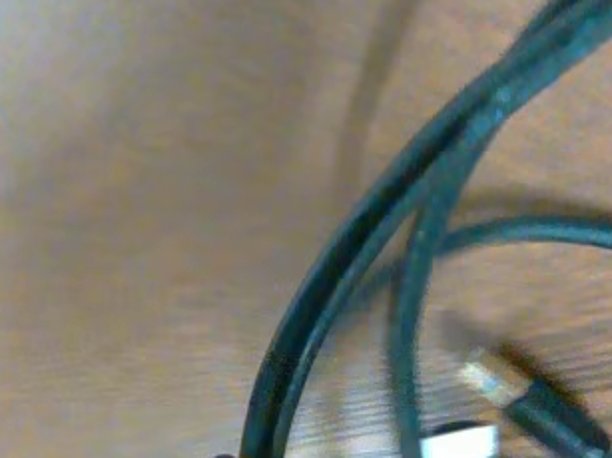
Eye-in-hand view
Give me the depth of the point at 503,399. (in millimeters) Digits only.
148

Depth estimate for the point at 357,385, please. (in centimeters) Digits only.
17.4

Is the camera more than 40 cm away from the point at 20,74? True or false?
false

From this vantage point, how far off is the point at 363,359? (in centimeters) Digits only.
17.2

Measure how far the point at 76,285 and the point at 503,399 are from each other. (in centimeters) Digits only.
16.2

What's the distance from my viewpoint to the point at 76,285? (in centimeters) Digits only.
24.1

